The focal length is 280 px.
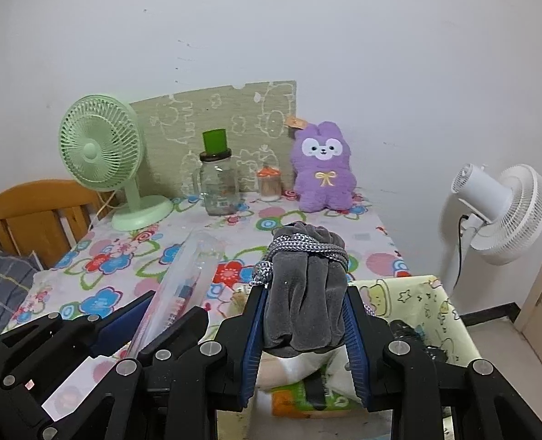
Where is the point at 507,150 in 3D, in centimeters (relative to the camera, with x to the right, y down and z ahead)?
(73.2, -22.6, 63.3)

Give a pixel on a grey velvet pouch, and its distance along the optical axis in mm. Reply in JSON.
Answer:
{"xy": [305, 290], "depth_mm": 106}

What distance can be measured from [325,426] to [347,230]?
37.7cm

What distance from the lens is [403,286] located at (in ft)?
0.782

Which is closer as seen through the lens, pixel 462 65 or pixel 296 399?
pixel 296 399

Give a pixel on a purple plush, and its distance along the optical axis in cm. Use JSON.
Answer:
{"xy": [324, 171], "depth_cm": 58.9}

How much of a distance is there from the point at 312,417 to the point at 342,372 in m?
0.053

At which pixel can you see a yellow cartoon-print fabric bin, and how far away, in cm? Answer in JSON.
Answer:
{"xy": [424, 299], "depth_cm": 23.9}

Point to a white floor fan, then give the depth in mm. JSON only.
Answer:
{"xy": [502, 212], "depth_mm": 522}

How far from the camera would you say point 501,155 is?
644 millimetres

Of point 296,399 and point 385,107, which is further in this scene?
point 385,107

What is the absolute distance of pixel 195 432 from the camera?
4.8cm

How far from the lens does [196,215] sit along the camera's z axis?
648 mm

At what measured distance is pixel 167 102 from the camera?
65.8 cm

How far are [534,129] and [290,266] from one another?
1015 mm

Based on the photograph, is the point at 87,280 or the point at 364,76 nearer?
the point at 87,280

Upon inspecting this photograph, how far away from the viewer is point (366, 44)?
56.5 cm

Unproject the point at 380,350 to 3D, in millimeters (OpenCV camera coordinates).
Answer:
(33, 40, 75)

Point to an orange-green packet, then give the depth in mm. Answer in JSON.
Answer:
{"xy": [305, 402], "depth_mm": 204}

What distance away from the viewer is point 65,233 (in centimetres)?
84.3

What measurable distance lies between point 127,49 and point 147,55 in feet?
0.239

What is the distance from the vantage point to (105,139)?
0.478 meters
